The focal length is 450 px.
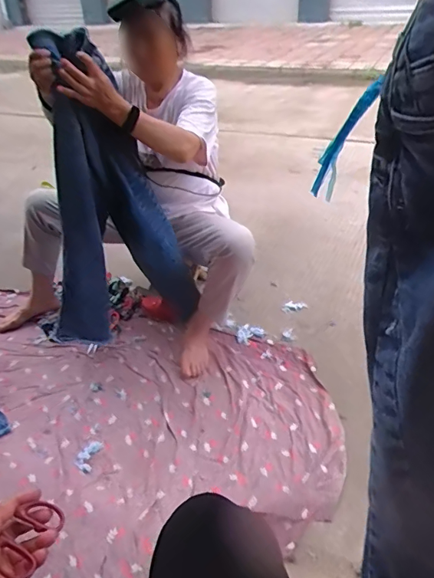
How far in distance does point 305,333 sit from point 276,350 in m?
0.17

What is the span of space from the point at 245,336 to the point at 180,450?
1.591ft

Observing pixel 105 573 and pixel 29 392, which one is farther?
pixel 29 392

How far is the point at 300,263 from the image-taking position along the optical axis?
192.4cm

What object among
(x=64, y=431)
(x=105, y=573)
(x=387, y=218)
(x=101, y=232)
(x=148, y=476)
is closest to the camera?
(x=387, y=218)

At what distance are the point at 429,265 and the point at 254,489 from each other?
36.54 inches

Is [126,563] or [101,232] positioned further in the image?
[101,232]

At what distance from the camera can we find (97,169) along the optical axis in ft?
3.84

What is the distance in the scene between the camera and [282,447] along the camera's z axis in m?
1.22

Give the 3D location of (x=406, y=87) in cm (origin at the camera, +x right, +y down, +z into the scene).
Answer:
(12.3, -13.1, 29.4)

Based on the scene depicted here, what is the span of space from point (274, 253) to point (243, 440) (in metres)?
1.01

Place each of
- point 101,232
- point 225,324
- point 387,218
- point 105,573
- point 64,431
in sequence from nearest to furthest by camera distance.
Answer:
point 387,218
point 105,573
point 64,431
point 101,232
point 225,324

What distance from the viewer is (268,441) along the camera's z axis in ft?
4.02

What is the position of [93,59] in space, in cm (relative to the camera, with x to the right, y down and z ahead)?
(-26.1, -48.3, 95.6)

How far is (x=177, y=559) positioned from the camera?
1.744 ft

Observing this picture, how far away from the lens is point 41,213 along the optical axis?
1.53 m

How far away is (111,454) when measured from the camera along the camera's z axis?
1.21 m

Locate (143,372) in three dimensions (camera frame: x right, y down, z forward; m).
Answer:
(-0.235, 0.265, 1.444)

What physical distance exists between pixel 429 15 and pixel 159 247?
1.16 metres

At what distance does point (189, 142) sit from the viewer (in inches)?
49.24

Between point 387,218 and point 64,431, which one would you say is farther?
point 64,431

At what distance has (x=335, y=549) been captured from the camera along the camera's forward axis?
982 mm

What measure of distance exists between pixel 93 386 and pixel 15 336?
1.338ft
